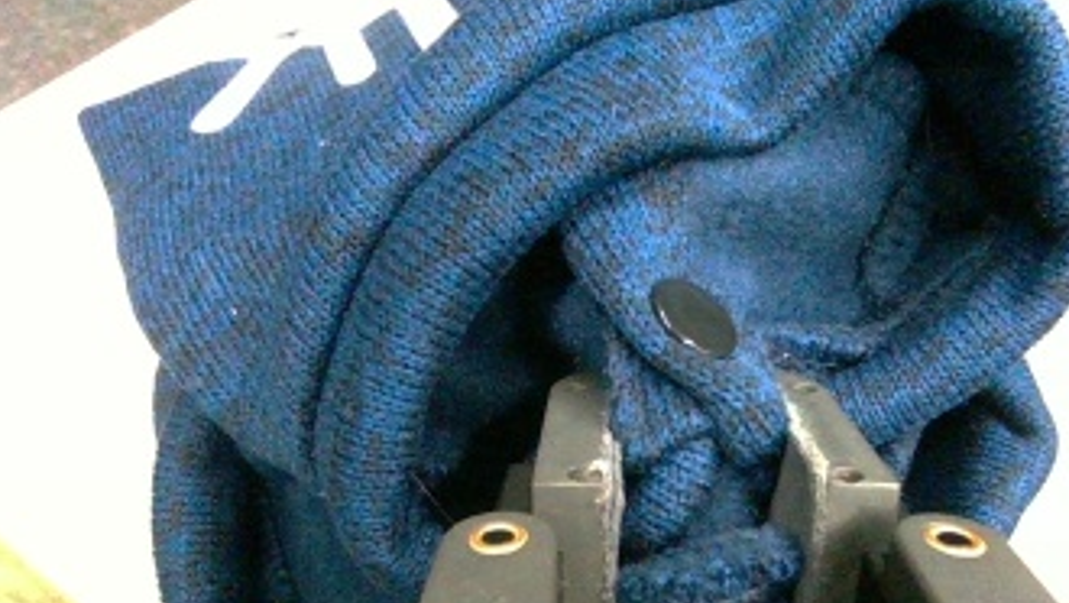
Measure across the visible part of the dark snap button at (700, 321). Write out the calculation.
True size: about 1.3 cm
Edges: (652, 289), (733, 343)
Size in pixels = sqrt((733 - 652)^2 + (343 - 289)^2) = 97 px
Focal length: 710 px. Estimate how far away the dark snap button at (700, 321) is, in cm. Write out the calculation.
Depth = focal length * true size / size in pixels = 710 * 1.3 / 97 = 9.5 cm
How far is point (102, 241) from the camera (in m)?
0.337
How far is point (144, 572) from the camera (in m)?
0.279
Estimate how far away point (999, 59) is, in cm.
9.0
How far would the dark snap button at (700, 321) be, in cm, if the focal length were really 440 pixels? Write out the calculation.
Depth = focal length * true size / size in pixels = 440 * 1.3 / 97 = 5.9 cm
